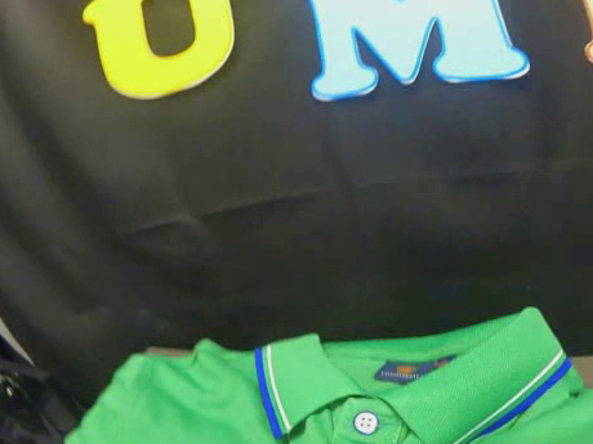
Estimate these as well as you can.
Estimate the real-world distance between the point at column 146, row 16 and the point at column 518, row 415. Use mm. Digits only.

872

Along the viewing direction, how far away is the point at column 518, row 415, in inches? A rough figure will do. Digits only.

6

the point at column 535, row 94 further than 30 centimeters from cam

yes

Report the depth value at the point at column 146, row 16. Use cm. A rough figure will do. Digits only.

69

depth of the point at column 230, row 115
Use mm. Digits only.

728

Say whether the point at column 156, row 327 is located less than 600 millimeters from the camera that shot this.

no

